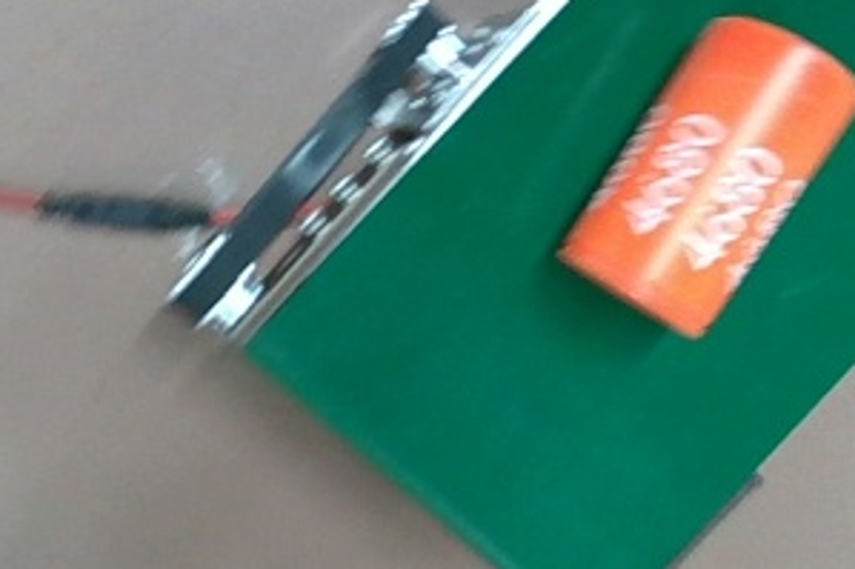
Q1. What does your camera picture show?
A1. It shows an orange cylinder with white markings on a green surface that has a shiny metallic part along one edge.

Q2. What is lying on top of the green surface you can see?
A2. An orange cylinder

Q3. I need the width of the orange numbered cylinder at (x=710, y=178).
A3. 47 millimetres

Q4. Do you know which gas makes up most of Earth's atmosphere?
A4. Nitrogen

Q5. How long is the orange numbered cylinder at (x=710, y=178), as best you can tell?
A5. 89 millimetres

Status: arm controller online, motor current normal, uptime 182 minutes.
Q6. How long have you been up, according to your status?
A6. 182 minutes

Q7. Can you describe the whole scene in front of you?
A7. An orange cylinder with white printing lies on a flat green surface. Along one edge of the green surface is a blurry silver and black metallic part, with a red and black wire-like piece beside it. The background is a plain greyish-brown surface.

